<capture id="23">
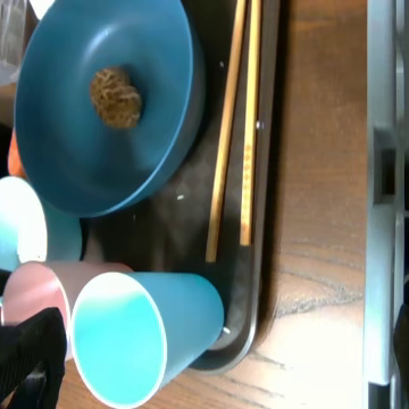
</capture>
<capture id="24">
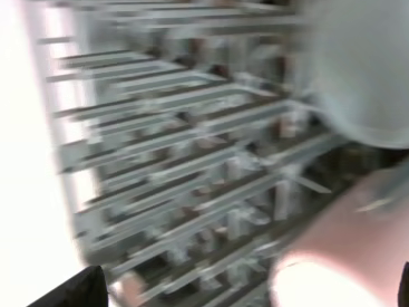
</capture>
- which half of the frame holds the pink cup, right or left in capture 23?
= left
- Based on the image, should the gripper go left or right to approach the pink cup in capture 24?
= right
